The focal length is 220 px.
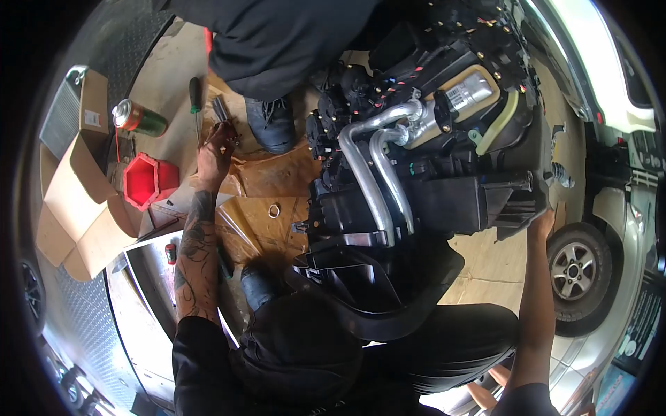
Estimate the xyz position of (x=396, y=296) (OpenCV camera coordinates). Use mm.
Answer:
(56, 79, 174)

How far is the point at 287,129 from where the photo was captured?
489 millimetres

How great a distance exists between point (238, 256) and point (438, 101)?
0.581 m

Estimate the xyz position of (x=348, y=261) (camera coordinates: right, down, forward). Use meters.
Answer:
(0.016, 0.055, 0.216)

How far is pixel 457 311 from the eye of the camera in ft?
1.036

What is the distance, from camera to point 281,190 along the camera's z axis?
558 millimetres

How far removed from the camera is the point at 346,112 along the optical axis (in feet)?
0.967

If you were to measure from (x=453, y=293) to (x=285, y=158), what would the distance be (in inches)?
34.29

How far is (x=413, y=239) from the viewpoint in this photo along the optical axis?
24.1cm

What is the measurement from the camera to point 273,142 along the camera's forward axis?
0.485 meters

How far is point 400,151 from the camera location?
28.9 cm

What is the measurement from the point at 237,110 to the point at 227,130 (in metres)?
0.066

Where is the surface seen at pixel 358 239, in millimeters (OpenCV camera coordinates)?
(27, 33, 227)

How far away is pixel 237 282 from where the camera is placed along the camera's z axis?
1.820ft

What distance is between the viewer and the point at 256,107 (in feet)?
1.454
